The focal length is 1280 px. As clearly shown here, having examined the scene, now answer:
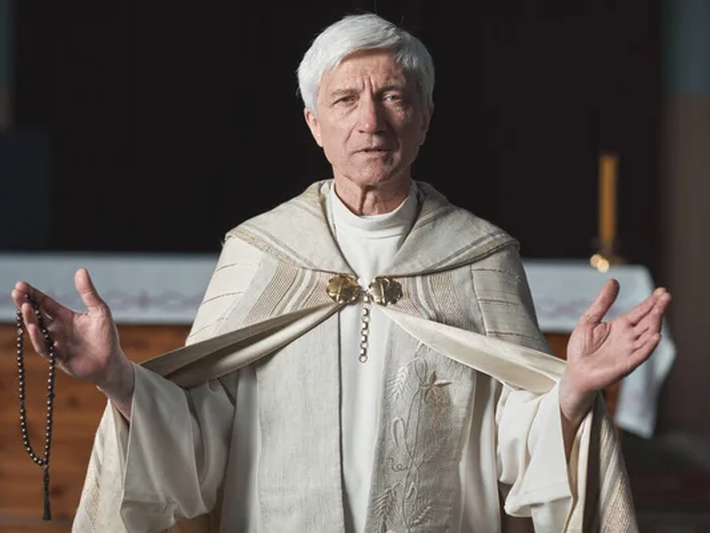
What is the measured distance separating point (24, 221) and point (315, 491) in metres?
3.27

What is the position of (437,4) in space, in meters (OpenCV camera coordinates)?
(0.65, -2.05, 10.04)

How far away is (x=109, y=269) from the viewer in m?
4.77

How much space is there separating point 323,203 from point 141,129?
6.92 meters

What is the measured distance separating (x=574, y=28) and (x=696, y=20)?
1.15 m

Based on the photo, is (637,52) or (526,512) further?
(637,52)

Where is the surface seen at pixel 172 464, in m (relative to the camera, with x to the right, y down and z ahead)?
(-0.37, 0.40, 2.59)

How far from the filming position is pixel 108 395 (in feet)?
8.21

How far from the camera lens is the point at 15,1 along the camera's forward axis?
9.60m

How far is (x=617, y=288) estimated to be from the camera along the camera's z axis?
2.40m

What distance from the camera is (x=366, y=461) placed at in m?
2.73

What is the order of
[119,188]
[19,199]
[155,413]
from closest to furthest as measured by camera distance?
[155,413], [19,199], [119,188]

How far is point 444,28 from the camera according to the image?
10.1 m

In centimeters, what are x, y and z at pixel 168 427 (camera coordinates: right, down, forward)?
(-38, 32, 259)

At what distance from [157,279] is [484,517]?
2.28m

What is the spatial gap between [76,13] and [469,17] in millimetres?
3038

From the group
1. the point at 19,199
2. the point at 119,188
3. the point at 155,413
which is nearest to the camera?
the point at 155,413

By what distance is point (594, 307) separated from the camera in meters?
2.45

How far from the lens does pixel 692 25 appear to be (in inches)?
418

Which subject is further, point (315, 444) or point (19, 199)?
point (19, 199)

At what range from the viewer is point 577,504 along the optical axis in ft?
8.45

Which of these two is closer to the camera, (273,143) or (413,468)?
(413,468)

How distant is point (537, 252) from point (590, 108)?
1217 millimetres
